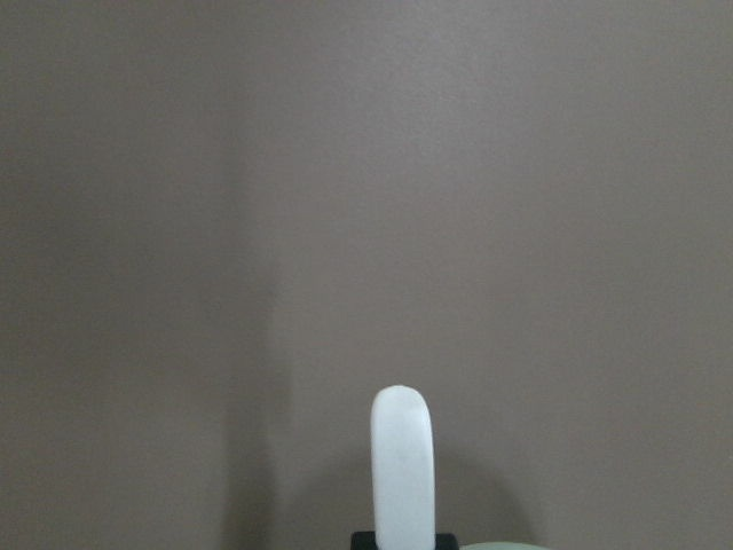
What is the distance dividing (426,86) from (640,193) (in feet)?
0.43

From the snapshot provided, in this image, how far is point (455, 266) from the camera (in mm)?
250

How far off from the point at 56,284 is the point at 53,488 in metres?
0.08

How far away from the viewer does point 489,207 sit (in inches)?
10.14

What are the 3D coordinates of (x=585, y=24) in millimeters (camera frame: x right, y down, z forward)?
(116, -134, 281)

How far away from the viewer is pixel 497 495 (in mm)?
249

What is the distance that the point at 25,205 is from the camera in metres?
0.21

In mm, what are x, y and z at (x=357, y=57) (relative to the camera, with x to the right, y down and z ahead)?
(-4, -101, 245)

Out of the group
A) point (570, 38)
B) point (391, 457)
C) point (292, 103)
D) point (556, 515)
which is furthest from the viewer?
point (570, 38)

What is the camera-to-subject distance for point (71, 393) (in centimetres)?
20.6

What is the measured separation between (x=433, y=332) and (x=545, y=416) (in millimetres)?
72

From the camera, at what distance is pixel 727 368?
29.3 cm

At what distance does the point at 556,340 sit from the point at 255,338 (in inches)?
5.74

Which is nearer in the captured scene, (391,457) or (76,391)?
(391,457)

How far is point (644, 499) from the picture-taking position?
0.897 ft

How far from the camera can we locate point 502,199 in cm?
26.0

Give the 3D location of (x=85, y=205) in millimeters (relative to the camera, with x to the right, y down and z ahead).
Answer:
(-112, -29, 212)

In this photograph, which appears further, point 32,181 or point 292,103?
point 292,103

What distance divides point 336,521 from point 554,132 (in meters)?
0.21

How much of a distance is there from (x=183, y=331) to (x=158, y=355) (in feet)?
0.04

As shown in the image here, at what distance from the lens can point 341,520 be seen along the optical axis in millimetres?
229

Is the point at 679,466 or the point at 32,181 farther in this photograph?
the point at 679,466

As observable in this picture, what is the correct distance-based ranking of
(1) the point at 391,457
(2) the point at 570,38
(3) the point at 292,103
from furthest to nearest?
1. (2) the point at 570,38
2. (3) the point at 292,103
3. (1) the point at 391,457
